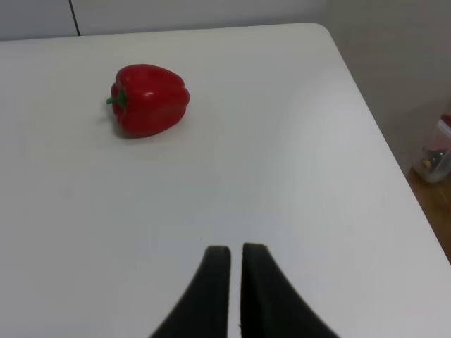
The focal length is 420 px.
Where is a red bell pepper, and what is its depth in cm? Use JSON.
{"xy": [149, 98], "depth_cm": 48.3}
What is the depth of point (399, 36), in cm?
76.8
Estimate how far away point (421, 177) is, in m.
1.438
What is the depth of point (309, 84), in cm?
60.0
